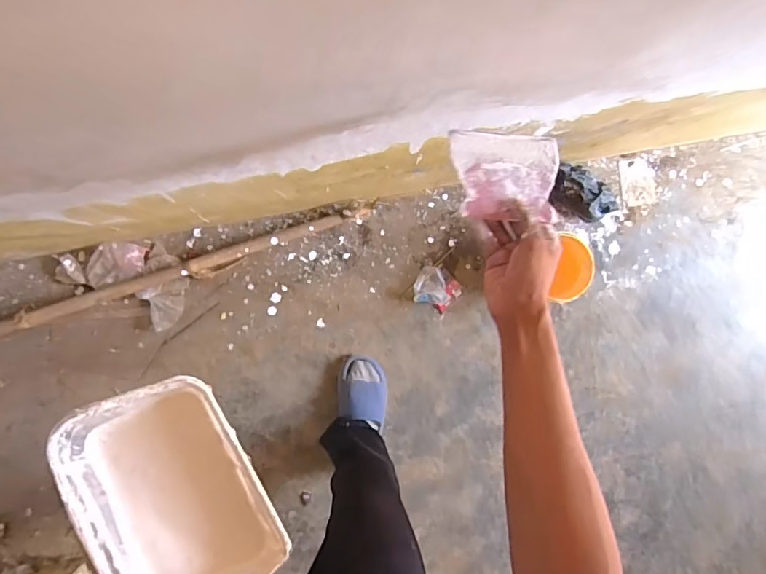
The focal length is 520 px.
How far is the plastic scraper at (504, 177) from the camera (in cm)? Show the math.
Edges: (451, 160), (560, 160)
Actual size ≈ 11.8 cm
Size in pixels = 560 - 451 = 109 px
Depth = focal length · actual size / size in pixels = 520 · 11.8 / 109 = 56.3 cm
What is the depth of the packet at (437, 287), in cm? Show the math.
Edges: (417, 276), (459, 296)
Actual size ≈ 12.0 cm
Size in pixels = √((459 - 417)² + (296 - 276)²) = 47 px
Depth = focal length · actual size / size in pixels = 520 · 12.0 / 47 = 132.8 cm
